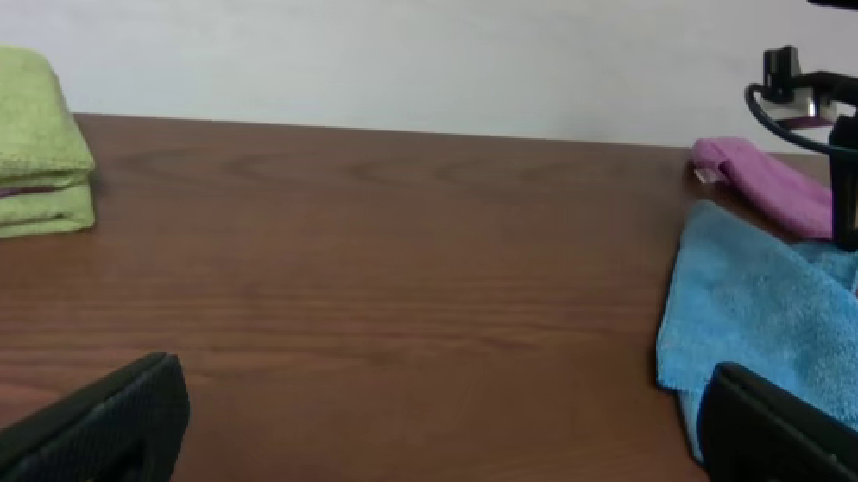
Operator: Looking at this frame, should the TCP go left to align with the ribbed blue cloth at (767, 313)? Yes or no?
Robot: no
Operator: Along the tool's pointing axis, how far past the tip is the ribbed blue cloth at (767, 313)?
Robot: 24.6 cm
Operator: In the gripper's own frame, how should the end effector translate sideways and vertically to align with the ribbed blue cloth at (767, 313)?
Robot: 23.4 cm to the right; 18.3 cm down
